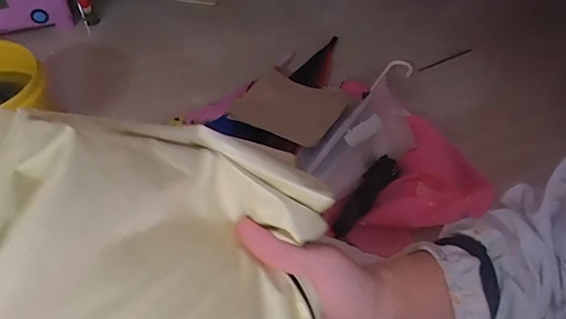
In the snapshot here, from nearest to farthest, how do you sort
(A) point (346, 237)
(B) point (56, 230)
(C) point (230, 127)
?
(B) point (56, 230)
(A) point (346, 237)
(C) point (230, 127)

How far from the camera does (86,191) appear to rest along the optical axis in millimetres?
154

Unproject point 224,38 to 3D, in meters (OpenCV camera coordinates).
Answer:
(-0.208, -0.432, 1.463)

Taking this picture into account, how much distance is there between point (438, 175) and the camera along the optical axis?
3.244 ft

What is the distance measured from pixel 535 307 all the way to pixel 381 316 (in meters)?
0.13

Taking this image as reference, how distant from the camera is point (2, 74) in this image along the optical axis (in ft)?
3.00

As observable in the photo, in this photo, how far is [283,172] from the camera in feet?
0.72

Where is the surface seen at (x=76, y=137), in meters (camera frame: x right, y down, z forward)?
(-0.075, -0.008, 0.148)

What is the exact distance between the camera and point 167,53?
1.49 m

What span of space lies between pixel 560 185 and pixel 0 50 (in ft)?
3.43

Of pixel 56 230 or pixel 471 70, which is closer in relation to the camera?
pixel 56 230

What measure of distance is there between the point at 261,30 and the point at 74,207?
4.305ft

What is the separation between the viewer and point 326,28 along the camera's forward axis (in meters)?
1.29

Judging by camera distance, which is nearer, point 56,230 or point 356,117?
point 56,230

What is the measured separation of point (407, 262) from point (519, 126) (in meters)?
1.14

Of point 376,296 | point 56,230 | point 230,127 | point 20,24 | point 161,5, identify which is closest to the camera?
point 56,230

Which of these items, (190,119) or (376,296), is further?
(190,119)

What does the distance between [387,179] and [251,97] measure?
0.42 m

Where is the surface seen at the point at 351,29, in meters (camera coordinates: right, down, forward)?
(0.219, -0.416, 1.310)

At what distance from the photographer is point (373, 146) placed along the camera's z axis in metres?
1.01

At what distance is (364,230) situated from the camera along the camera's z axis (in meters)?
0.94

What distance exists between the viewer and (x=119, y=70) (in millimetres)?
1443

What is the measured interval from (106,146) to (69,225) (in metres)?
0.03
